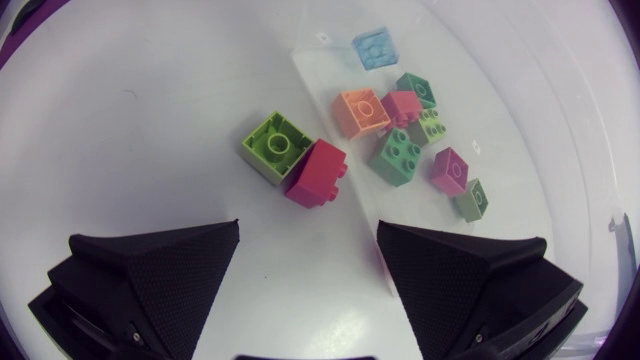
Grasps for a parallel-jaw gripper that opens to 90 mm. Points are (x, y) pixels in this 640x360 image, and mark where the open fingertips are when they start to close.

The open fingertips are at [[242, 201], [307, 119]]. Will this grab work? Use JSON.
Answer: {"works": true}

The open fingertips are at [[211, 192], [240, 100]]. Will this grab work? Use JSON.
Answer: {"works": false, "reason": "slips"}

